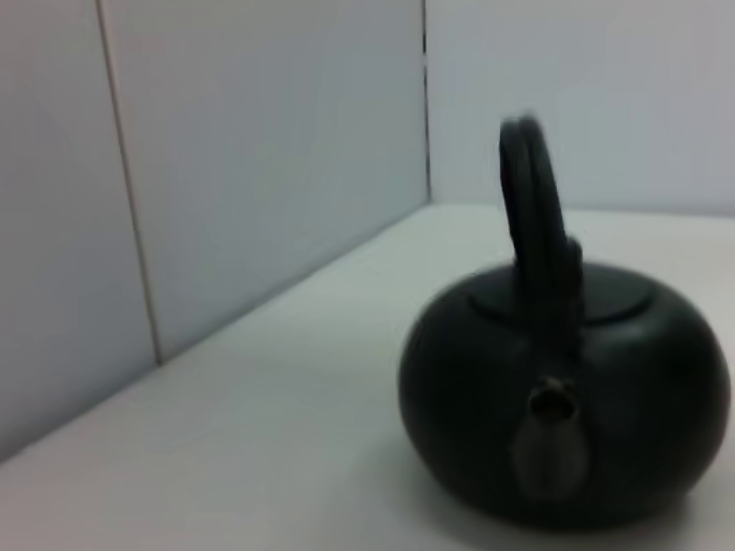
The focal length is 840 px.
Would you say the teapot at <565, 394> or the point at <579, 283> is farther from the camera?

Probably the point at <579, 283>.

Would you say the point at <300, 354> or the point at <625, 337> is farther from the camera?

Probably the point at <300, 354>.

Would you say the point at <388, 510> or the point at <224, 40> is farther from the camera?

Probably the point at <224, 40>.

